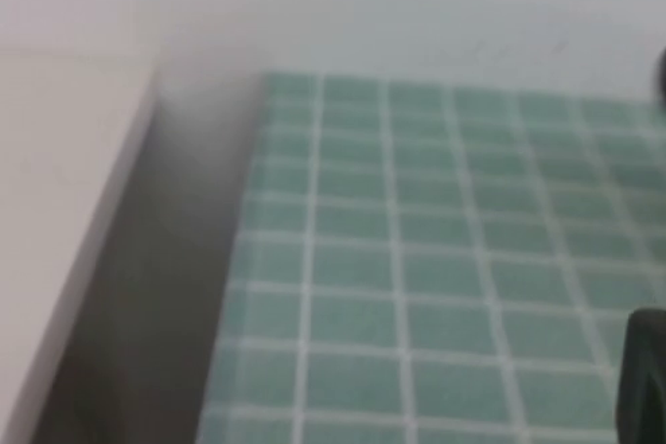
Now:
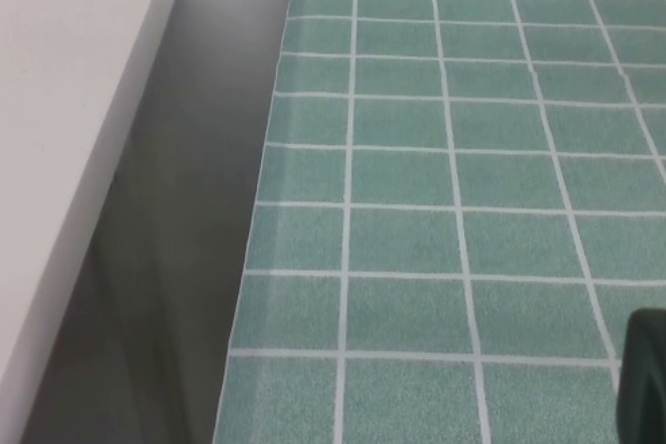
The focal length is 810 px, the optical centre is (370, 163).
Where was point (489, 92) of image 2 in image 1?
[433, 241]
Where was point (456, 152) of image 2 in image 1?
[401, 298]
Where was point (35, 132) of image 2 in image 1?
[9, 262]
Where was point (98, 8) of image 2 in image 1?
[76, 142]
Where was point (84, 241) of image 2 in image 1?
[46, 371]
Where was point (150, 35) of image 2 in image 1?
[122, 169]
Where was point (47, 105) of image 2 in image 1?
[22, 236]
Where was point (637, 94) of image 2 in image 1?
[564, 250]
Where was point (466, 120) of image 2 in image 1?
[411, 267]
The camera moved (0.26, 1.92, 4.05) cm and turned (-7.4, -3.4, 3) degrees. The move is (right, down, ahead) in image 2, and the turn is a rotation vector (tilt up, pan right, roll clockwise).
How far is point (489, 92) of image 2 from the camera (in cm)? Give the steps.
Same point in image 1: (433, 241)
Lens distortion: small
Corrected for the turn = (433, 241) rotated by (7.4, 3.4, -3) degrees = (483, 132)
Shift in y = 132 − 92 = 40 px
Pixels from centre = 132 − 163 = -31 px
Depth = (focal length × move down − pixels from centre × move ahead) / shift = (810 × 1.92 − (-31) × 4.05) / 40 = (1555.2 − (-125.55)) / 40 = 1680.75 / 40 = 42.0 cm
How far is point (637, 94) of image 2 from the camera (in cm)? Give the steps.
Same point in image 1: (564, 250)
Lens distortion: small
Corrected for the turn = (564, 250) rotated by (7.4, 3.4, -3) degrees = (616, 134)
Shift in y = 134 − 94 = 40 px
Pixels from centre = 134 − 163 = -29 px
Depth = (focal length × move down − pixels from centre × move ahead) / shift = (810 × 1.92 − (-29) × 4.05) / 40 = (1555.2 − (-117.45)) / 40 = 1672.65 / 40 = 41.8 cm
